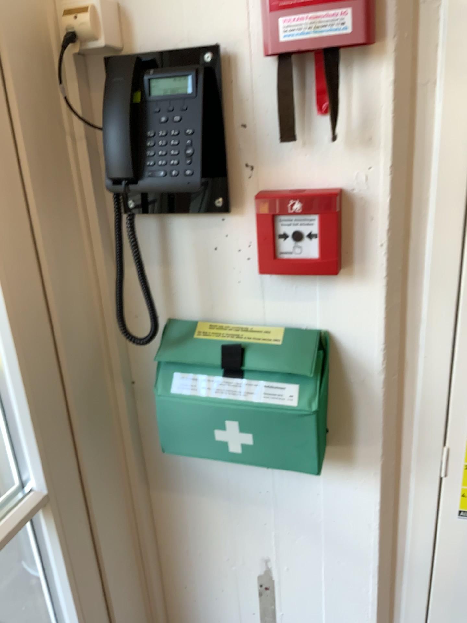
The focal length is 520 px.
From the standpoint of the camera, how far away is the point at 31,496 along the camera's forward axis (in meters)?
0.91

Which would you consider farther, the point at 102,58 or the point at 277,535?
the point at 277,535

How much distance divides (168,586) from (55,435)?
599mm

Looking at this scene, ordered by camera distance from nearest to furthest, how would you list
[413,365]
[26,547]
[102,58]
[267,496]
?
[102,58] → [413,365] → [267,496] → [26,547]

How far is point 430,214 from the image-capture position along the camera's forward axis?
0.84 m

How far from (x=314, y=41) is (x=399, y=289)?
16.3 inches

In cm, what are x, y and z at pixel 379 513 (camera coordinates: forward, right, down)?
(103, 29, 41)

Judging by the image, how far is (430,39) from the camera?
763 mm

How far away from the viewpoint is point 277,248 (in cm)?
86

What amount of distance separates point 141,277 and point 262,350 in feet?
0.82

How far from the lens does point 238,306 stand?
0.95 m

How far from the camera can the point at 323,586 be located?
3.73 feet

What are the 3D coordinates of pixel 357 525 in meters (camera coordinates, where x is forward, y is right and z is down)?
(1.05, 0.25, 0.44)

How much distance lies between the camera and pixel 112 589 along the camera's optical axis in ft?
3.64

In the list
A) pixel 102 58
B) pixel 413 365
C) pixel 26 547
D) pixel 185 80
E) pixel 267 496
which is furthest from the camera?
pixel 26 547

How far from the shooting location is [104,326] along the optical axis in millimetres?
1010

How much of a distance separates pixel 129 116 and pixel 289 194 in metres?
0.27

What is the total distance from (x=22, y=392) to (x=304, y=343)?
468 millimetres

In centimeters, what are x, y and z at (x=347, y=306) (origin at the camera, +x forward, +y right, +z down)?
(89, 20, 0)

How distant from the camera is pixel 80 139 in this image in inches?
35.0

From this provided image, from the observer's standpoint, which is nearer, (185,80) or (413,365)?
(185,80)

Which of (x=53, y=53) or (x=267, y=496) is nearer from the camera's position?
(x=53, y=53)

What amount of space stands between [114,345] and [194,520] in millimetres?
452
